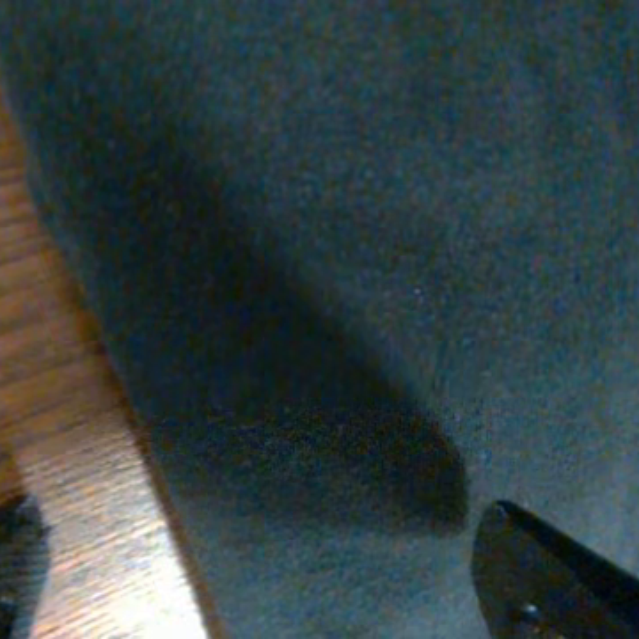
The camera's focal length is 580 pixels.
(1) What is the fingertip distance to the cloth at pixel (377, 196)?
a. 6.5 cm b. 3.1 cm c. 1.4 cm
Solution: a
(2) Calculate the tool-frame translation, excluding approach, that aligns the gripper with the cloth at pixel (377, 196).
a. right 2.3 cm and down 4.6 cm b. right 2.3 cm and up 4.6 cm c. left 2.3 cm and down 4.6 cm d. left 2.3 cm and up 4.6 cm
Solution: b
